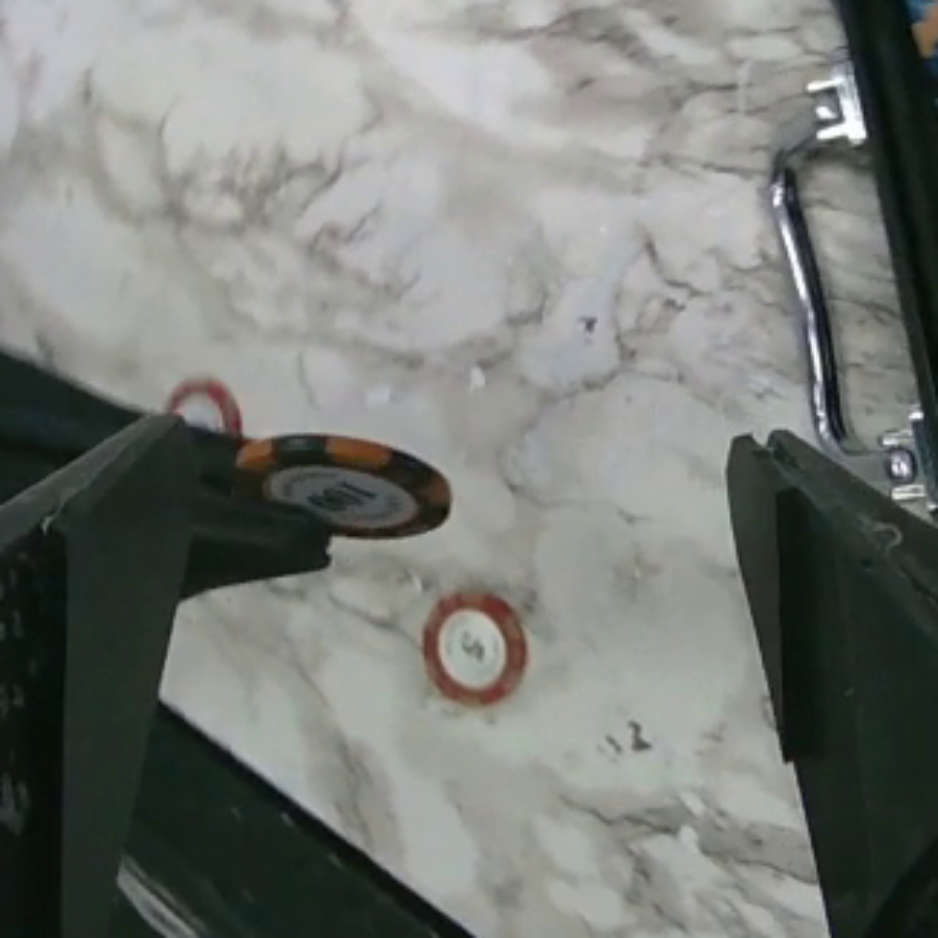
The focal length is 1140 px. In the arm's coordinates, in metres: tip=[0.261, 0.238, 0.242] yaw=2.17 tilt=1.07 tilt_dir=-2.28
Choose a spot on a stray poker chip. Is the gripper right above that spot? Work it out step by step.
Stray poker chip: at (370, 489)
Going straight down, the gripper lands at: (821, 459)
Offset right in the picture ≈ -0.042 m
Offset up in the picture ≈ -0.005 m
Picture right, in the arm's axes = (cos(yaw), sin(yaw)) = (cos(2.17), sin(2.17)) = (-0.564, 0.826)
Picture up, in the arm's axes = (-sin(yaw), cos(yaw)) = (-0.826, -0.564)
Move = offset right × picture right + offset up × picture up = -0.042 × (-0.564, 0.826) + (-0.005) × (-0.826, -0.564) = (0.028, -0.032) m
Goal = tip + move = (0.261, 0.238) + (0.028, -0.032) = (0.289, 0.206) m
Distance to move = √(0.028² + (-0.032)²) = 0.043 m
Lined up (within 0.02 m)? 0.043 ≥ 0.02, so no
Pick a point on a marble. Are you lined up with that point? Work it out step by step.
Marble: at (356, 38)
Going straight down, the gripper lands at: (821, 459)
Offset right in the picture ≈ -0.169 m
Offset up in the picture ≈ 0.166 m
Picture right, in the arm's axes = (cos(yaw), sin(yaw)) = (cos(2.17), sin(2.17)) = (-0.564, 0.826)
Picture up, in the arm's axes = (-sin(yaw), cos(yaw)) = (-0.826, -0.564)
Move = offset right × picture right + offset up × picture up = -0.169 × (-0.564, 0.826) + 0.166 × (-0.826, -0.564) = (-0.042, -0.233) m
Goal = tip + move = (0.261, 0.238) + (-0.042, -0.233) = (0.219, 0.005) m
Distance to move = √((-0.042)² + (-0.233)²) = 0.237 m
Lined up (within 0.02 m)? 0.237 ≥ 0.02, so no
